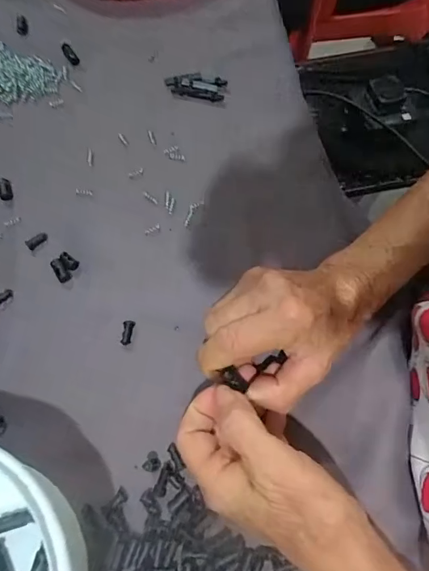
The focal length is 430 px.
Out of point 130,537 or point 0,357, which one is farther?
point 0,357

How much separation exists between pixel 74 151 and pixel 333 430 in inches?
12.31

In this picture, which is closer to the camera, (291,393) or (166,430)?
(291,393)

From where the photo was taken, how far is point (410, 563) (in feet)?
0.827

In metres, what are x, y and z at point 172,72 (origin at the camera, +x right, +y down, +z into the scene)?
(-0.040, -0.203, 0.411)

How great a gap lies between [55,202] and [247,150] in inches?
6.65

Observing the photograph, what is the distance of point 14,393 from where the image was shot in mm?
302

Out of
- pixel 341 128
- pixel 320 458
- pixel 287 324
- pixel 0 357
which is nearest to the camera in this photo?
pixel 287 324

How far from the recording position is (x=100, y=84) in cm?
40.1

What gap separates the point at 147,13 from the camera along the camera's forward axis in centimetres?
43.5

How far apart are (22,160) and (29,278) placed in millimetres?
117

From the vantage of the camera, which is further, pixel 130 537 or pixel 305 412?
pixel 305 412

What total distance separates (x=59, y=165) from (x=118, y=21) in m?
0.177

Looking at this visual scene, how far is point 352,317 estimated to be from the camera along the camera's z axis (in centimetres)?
27.5

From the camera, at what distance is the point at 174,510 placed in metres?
0.267

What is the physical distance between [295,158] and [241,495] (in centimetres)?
28.0

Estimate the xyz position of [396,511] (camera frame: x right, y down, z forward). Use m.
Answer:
(0.110, 0.136, 0.260)

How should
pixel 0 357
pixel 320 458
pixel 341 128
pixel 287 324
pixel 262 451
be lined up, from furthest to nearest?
pixel 341 128 > pixel 0 357 > pixel 320 458 > pixel 287 324 > pixel 262 451

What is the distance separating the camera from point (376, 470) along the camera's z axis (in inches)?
10.76

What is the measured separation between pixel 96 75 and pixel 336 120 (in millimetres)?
311

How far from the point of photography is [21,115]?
39.5 cm

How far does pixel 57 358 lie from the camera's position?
1.025 feet

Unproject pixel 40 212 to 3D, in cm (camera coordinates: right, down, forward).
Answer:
(-14.4, -6.1, 35.5)
